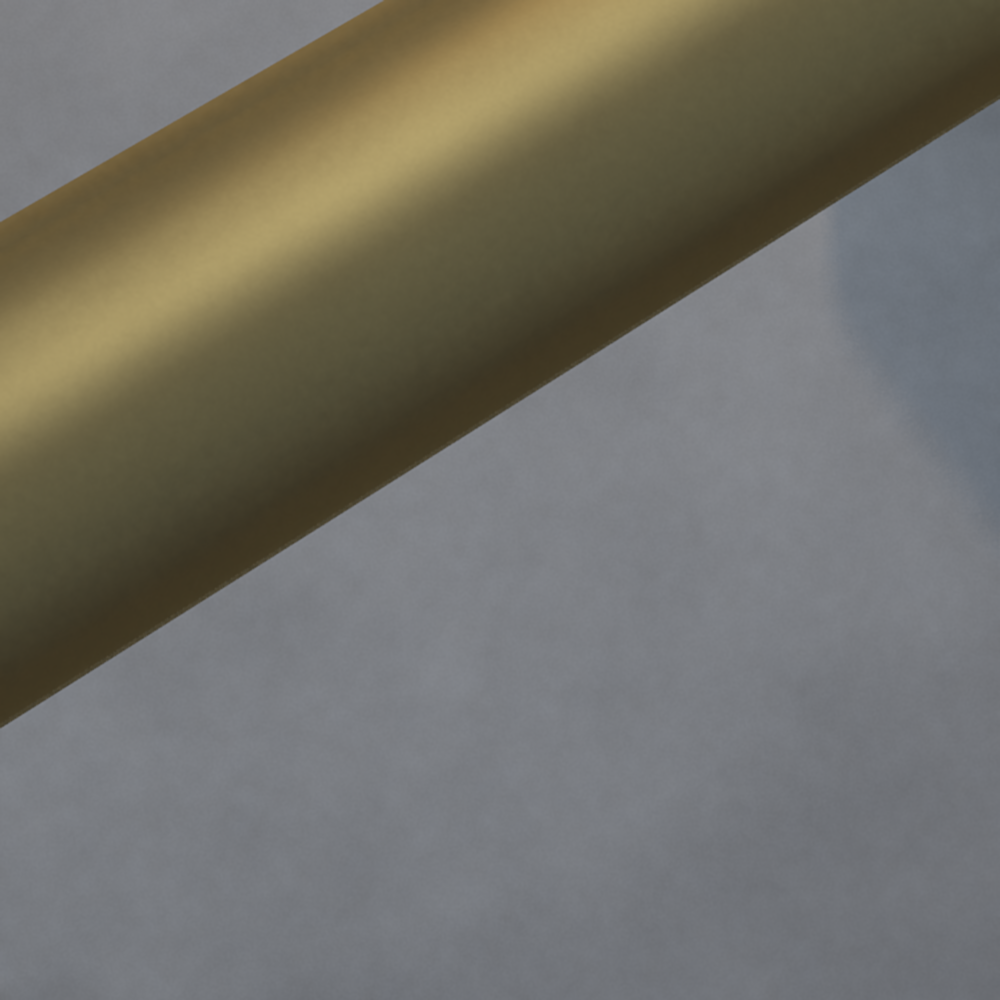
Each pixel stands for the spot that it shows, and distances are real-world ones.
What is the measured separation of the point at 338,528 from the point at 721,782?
0.386 feet

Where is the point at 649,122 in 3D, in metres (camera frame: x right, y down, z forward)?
(0.021, -0.054, 0.554)

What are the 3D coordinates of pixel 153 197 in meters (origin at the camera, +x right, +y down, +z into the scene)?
(-0.048, -0.042, 0.538)

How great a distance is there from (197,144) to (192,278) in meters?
0.02

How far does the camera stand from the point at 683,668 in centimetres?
98.5

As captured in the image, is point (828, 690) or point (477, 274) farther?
point (828, 690)

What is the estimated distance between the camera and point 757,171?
56.5cm

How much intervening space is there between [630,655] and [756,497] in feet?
0.17

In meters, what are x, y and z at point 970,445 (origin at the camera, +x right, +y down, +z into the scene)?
(0.121, -0.014, 1.001)

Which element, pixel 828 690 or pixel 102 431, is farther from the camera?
pixel 828 690

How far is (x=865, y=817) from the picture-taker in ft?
3.20

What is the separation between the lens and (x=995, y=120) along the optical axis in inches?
40.37

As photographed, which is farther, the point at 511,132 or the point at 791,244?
the point at 791,244

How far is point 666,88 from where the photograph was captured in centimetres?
55.5

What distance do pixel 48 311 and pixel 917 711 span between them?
0.49 m

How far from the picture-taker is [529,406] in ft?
3.29

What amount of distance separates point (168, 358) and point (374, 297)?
31mm

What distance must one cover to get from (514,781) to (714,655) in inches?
2.38

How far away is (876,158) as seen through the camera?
0.58 m

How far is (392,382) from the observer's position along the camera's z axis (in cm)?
54.2

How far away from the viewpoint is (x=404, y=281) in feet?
1.77
